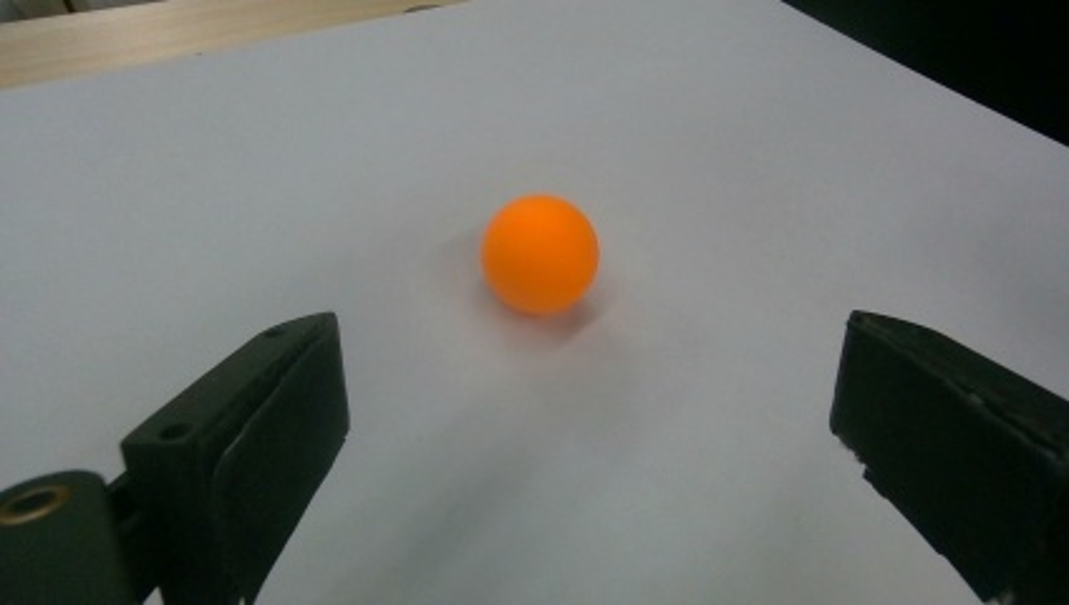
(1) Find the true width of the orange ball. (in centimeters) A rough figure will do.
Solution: 4 cm.
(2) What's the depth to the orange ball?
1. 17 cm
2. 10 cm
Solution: 1
